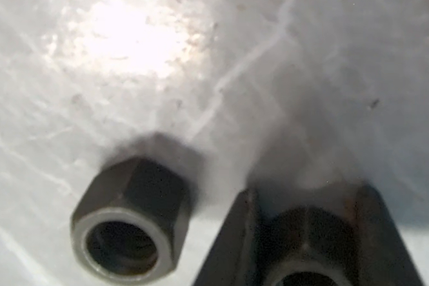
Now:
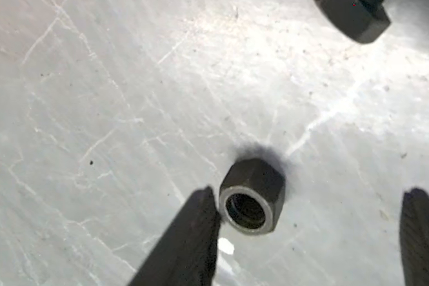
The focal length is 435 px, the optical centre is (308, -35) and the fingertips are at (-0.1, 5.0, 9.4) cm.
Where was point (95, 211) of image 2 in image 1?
out of view
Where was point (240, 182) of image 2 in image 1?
[106, 203]
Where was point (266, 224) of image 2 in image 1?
[160, 262]
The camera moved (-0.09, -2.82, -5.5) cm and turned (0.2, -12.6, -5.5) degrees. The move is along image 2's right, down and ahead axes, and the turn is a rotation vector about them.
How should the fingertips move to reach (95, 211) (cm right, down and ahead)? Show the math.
In image 1: out of view, so can't triangulate
Depth by eye ~ 19.0 cm
Right of the camera ~ -9.3 cm
Down from the camera ~ 10.1 cm
From the fingertips = (right, down, depth) - fingertips = (-9.3, 10.1, 19.0) - (-0.1, 5.0, 9.4) = (-9.2, 5.1, 9.6) cm
Between the fingers? no
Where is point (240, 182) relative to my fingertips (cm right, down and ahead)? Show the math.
In image 1: (106, 203)
Lens distortion: small
With the camera's turn undone = (106, 203) rotated by (-0.2, 12.6, 5.5) degrees = (193, 172)
Parallax in x = 193 - 240 = -47 px
Pixels from centre = 193 - 308 = -115 px
Depth = (focal length * move right - pixels from centre * move ahead) / parallax = (435 * (-0.09) - (-115) * (-5.5)) / (-47) = (-39.15 - 632.5) / (-47) = -671.65 / (-47) = 14.3 cm
Right of the camera ~ -2.3 cm
Down from the camera ~ 6.7 cm
From the fingertips = (right, down, depth) - fingertips = (-2.3, 6.7, 14.3) - (-0.1, 5.0, 9.4) = (-2.2, 1.7, 4.9) cm
Between the fingers? no
